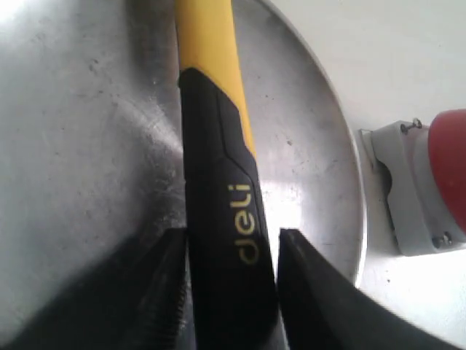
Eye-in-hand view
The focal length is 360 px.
Which is nearer the fingertip pads, the red button or the yellow-and-black handle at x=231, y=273?
yellow-and-black handle
